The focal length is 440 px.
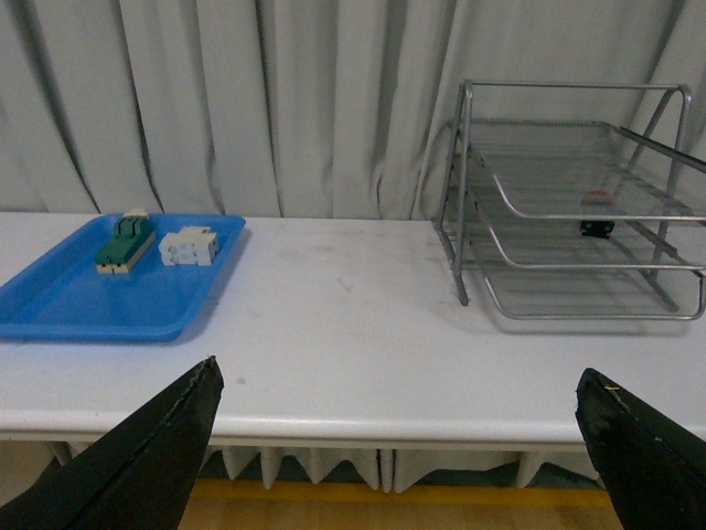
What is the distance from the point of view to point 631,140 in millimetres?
652

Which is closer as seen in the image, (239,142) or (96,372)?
(96,372)

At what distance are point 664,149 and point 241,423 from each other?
0.620 m

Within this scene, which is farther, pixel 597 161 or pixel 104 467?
pixel 597 161

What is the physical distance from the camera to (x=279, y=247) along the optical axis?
716 mm

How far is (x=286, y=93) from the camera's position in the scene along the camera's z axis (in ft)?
2.236

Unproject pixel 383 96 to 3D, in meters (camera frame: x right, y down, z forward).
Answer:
(0.048, -0.275, 0.692)

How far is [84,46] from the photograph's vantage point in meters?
0.650

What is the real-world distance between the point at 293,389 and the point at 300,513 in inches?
32.19

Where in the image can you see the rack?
[574, 216]

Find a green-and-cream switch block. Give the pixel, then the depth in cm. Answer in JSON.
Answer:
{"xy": [125, 242], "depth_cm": 65.8}

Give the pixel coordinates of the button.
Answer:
[596,226]

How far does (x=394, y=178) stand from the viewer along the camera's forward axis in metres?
0.750

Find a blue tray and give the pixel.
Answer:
(111, 299)

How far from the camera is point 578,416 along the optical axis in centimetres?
10.1

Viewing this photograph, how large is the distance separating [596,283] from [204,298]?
54.5 centimetres

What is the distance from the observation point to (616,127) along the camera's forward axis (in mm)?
676

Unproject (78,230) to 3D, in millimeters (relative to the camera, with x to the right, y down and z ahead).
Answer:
(-436, -66, 696)

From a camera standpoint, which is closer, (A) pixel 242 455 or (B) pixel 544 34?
(B) pixel 544 34

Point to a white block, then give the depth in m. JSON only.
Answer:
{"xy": [185, 246], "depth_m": 0.645}

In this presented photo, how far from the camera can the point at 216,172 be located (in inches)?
30.38

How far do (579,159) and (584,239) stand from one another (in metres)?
0.139
